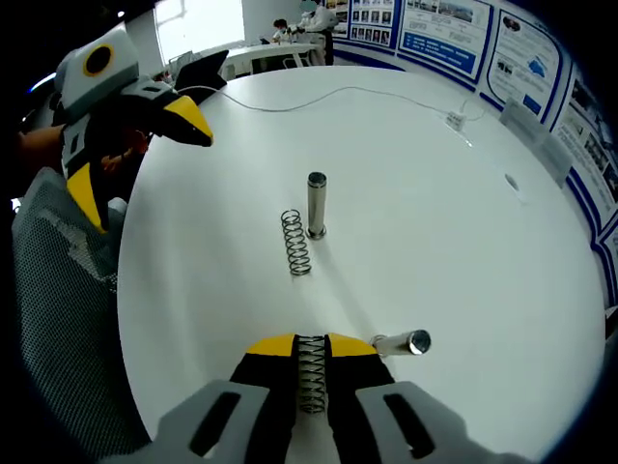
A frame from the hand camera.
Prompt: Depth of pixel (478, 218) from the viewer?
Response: 0.18 meters

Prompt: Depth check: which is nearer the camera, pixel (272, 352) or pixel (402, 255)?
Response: pixel (272, 352)

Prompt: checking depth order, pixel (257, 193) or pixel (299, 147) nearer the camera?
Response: pixel (257, 193)

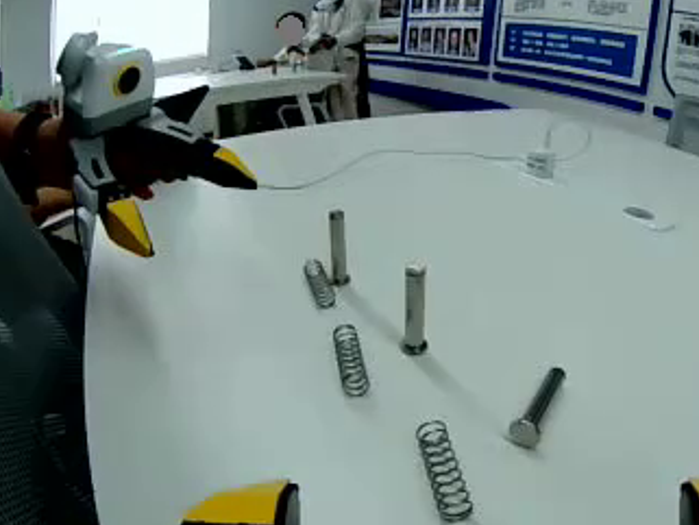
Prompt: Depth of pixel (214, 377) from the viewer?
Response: 0.27 meters

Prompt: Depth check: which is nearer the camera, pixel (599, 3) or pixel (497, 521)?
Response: pixel (497, 521)

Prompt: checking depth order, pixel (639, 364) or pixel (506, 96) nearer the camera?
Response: pixel (639, 364)

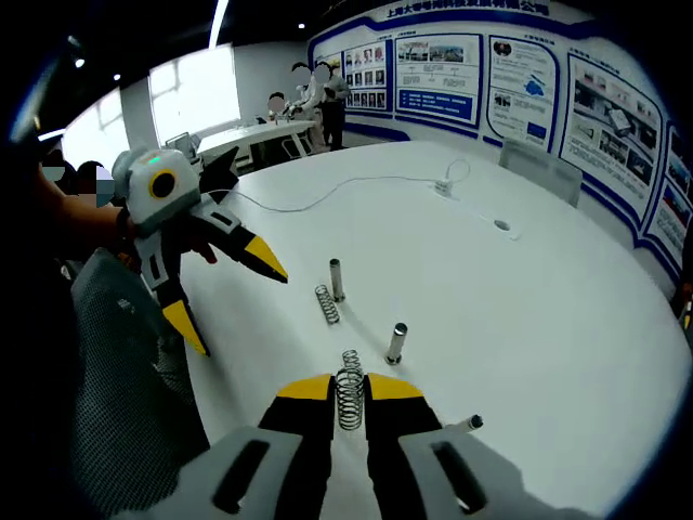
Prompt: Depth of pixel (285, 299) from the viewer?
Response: 0.29 meters

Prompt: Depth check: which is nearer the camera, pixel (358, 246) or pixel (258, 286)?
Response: pixel (258, 286)

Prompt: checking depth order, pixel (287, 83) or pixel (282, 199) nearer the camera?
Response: pixel (282, 199)

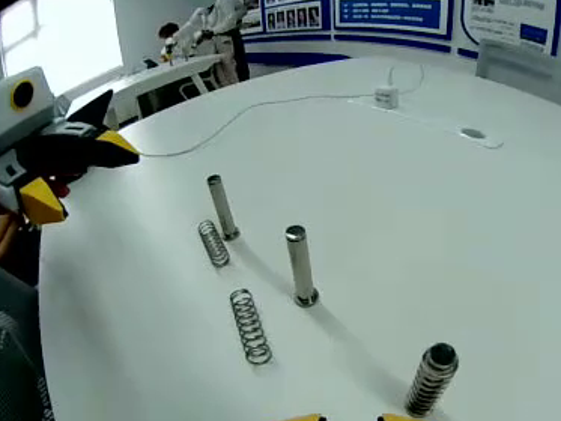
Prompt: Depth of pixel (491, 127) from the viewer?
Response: 0.44 meters

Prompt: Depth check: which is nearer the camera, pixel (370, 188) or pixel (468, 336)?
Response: pixel (468, 336)

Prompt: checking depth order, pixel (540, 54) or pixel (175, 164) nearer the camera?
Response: pixel (175, 164)

